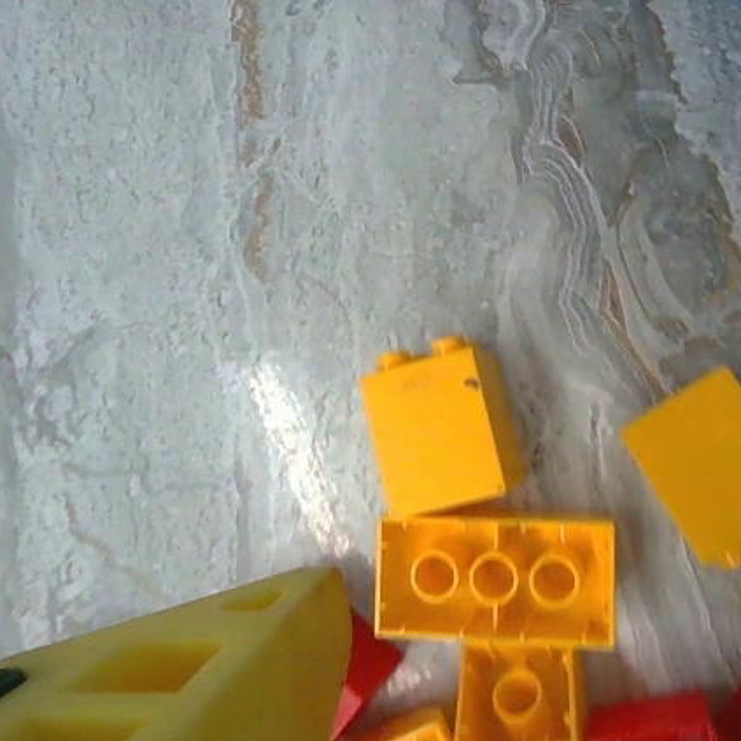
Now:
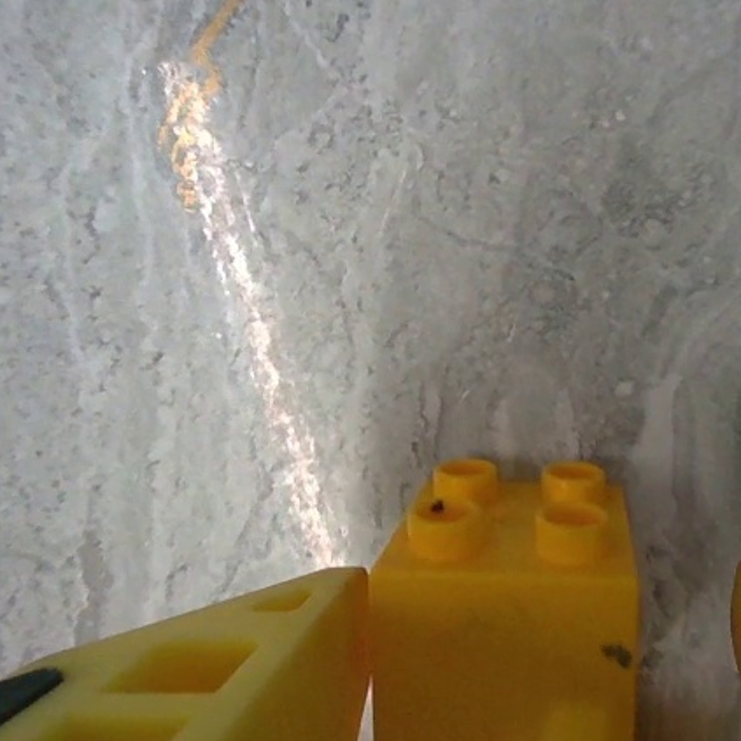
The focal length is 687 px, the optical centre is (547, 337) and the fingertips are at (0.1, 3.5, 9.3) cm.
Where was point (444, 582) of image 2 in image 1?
[393, 373]
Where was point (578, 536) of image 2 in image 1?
[447, 342]
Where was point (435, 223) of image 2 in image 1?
[376, 254]
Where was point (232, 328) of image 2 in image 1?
[291, 332]
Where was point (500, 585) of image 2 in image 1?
[415, 367]
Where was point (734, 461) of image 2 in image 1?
[549, 326]
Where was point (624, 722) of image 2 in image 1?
[483, 415]
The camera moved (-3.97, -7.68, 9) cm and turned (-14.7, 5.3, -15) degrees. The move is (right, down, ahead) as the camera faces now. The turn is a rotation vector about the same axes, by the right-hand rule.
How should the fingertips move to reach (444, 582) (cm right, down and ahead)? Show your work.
Match in image 1: (393, 373)
Lens distortion: small
Corrected for the turn = (393, 373) rotated by (14.7, -5.3, 15) degrees = (339, 143)
Parallax in y = 143 - 582 = -439 px
Pixels from centre = 143 - 337 = -194 px
Depth = (focal length · move down - pixels from centre · move ahead) / parallax = (687 · (-7.68) - (-194) · 9) / (-439) = (-5276.16 - (-1746)) / (-439) = -3530.16 / (-439) = 8.0 cm
Right of the camera = (x - centre x) · depth / focal length = (444 - 547) · 8.0 / 687 = -1.2 cm
Down from the camera = (y - centre y) · depth / focal length = (582 - 337) · 8.0 / 687 = 2.9 cm
Offset = (right, down, depth) - fingertips = (-1.2, 2.9, 8.0) - (0.1, 3.5, 9.3) = (-1.3, -0.6, -1.3) cm
Between the fingers? maybe
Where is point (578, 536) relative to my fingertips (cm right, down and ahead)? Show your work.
Match in image 1: (447, 342)
Lens distortion: small
Corrected for the turn = (447, 342) rotated by (14.7, -5.3, 15) degrees = (403, 126)
Parallax in y = 126 - 536 = -410 px
Pixels from centre = 126 - 337 = -211 px
Depth = (focal length · move down - pixels from centre · move ahead) / parallax = (687 · (-7.68) - (-211) · 9) / (-410) = (-5276.16 - (-1899)) / (-410) = -3377.16 / (-410) = 8.2 cm
Right of the camera = (x - centre x) · depth / focal length = (578 - 547) · 8.2 / 687 = 0.4 cm
Down from the camera = (y - centre y) · depth / focal length = (536 - 337) · 8.2 / 687 = 2.4 cm
Offset = (right, down, depth) - fingertips = (0.4, 2.4, 8.2) - (0.1, 3.5, 9.3) = (0.3, -1.1, -1.1) cm
Between the fingers? maybe
